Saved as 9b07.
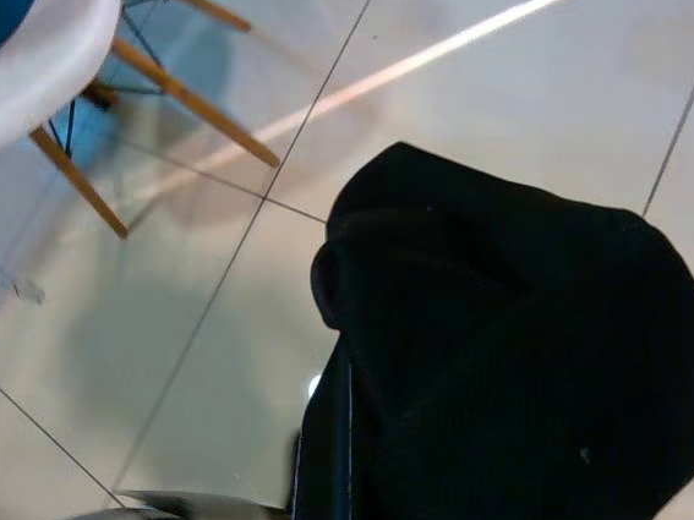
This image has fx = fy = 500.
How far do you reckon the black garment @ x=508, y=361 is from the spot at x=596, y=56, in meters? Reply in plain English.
Looks like 0.893 metres.

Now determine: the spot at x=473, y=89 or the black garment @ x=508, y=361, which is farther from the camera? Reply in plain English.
The spot at x=473, y=89 is more distant.

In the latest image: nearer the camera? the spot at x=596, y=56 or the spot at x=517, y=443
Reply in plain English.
Pretty sure it's the spot at x=517, y=443.

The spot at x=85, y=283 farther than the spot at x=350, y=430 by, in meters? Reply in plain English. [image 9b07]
Just about 1.026 metres.

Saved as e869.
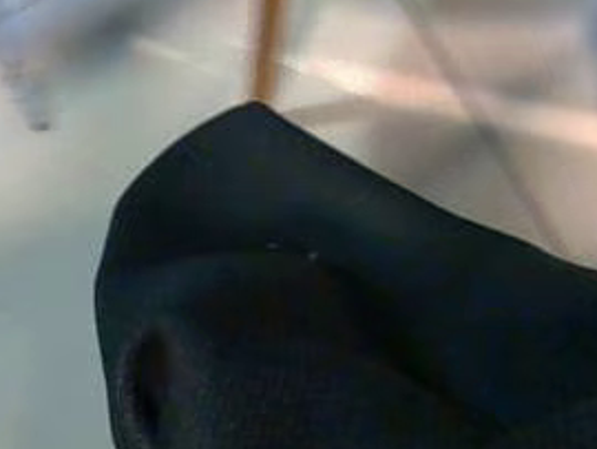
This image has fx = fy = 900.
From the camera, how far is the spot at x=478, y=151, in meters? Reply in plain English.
The camera is 0.886 metres from the spot at x=478, y=151.

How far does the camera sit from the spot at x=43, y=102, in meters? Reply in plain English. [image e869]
Roughly 1.011 metres from the viewpoint.

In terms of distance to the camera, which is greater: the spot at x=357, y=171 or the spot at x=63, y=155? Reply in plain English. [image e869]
My answer is the spot at x=63, y=155.

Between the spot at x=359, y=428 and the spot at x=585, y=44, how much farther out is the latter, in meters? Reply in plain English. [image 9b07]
About 0.742 metres further away.

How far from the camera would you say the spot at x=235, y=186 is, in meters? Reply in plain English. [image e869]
Its depth is about 0.148 metres.

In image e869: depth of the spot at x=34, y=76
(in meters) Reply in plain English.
1.032 metres from the camera.

